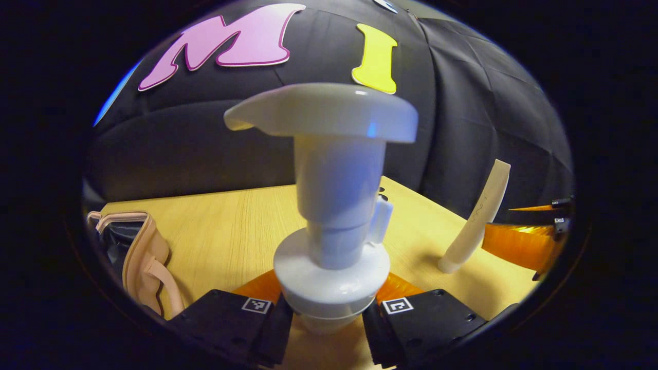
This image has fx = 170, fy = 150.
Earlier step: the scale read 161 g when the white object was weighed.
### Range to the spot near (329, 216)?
Close to 2.1 inches.

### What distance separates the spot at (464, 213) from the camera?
Depth: 19.3 inches.

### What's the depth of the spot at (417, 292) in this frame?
Looks like 2.9 inches.

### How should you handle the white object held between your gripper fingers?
Keep a steady, gentle grip on it and hold it upright so it doesn't slip or tip.

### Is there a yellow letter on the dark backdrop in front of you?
Yes, there is.

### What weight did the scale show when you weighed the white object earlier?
161 g

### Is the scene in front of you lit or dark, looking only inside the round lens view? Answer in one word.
Lit

